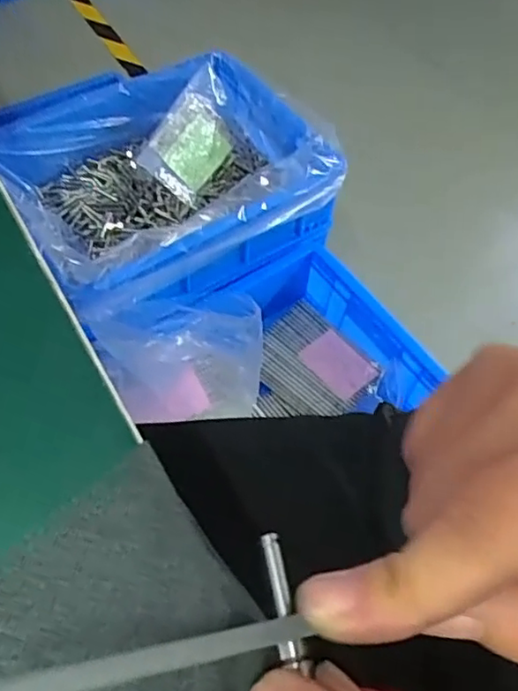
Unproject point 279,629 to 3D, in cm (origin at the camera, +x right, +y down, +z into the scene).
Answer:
(0.4, 5.9, 13.3)

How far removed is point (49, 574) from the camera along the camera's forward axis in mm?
144

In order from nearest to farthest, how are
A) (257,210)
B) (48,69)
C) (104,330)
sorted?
(104,330) < (257,210) < (48,69)

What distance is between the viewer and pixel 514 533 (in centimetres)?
12.7

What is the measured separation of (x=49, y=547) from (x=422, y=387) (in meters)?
0.70

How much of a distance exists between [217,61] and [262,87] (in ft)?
0.25

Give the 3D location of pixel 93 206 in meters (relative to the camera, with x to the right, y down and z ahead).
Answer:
(-0.218, -0.184, 0.849)

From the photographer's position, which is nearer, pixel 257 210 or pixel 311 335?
pixel 257 210

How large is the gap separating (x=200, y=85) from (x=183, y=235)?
26.9cm

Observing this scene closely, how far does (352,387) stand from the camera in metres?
0.84

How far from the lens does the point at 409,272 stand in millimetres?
1561

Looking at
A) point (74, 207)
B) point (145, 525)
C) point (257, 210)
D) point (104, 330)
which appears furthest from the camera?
point (74, 207)

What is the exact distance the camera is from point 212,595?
142 mm

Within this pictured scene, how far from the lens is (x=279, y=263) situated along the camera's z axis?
2.831ft

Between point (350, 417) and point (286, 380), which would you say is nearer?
point (350, 417)

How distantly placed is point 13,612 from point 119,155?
2.683 ft

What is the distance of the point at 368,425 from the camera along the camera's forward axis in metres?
0.43

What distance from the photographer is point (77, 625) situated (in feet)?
0.46

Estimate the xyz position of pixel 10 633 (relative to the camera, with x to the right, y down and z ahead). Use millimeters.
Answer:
(-53, 62, 137)

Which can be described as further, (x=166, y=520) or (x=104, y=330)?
(x=104, y=330)

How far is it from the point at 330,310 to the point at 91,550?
0.76m

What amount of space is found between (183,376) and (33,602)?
59.6cm

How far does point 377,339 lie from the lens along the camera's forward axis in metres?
0.85
